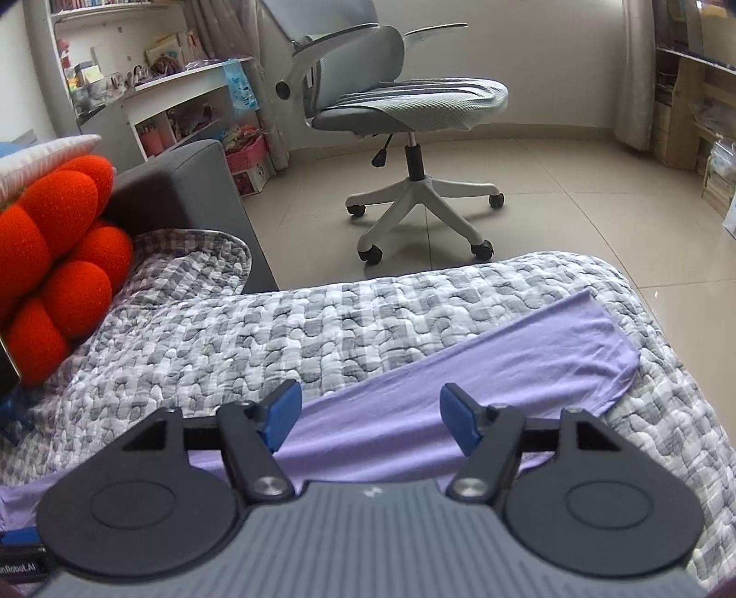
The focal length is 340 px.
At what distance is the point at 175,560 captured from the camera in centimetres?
3.7

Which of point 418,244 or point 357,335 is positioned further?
point 418,244

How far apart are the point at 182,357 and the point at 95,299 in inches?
8.95

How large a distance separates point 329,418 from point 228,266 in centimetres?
39.1

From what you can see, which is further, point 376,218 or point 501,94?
point 376,218

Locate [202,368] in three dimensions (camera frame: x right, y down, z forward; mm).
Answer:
(-156, 57, 288)

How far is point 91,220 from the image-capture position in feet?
1.261

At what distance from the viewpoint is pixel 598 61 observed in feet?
4.277

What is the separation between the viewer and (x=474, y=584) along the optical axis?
0.119 feet

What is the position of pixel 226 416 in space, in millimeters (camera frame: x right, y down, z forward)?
(-39, 30, 84)

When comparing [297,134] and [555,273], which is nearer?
[555,273]

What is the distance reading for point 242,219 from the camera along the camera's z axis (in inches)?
25.67

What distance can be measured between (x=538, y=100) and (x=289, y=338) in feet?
6.803

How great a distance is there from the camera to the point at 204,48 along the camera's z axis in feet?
4.136

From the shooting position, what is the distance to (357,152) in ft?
6.005

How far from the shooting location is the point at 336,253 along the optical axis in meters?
1.101

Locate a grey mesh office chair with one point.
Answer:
[404, 106]

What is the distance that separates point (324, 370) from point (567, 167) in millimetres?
1643
